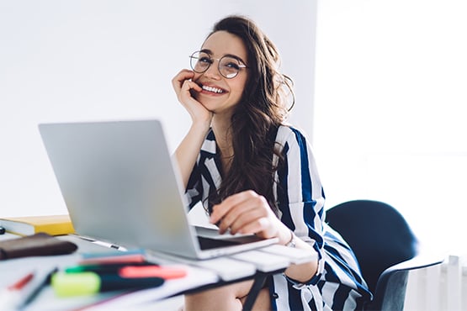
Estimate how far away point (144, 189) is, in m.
0.73
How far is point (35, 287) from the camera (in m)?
0.54
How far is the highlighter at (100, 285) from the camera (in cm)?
52.9
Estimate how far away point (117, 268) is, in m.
0.58
